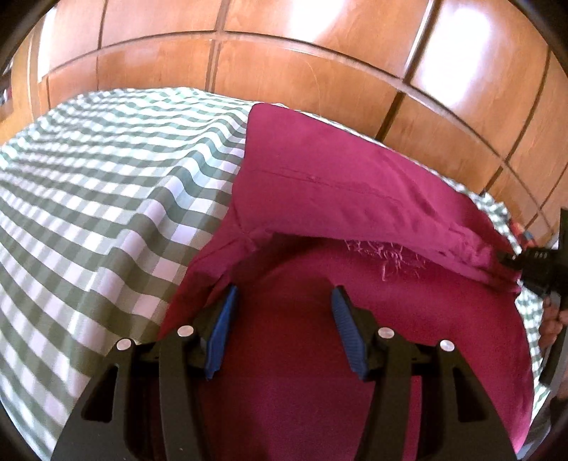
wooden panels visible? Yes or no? Yes.
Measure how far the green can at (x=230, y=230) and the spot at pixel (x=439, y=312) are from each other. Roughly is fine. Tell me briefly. I don't see any green can in this image.
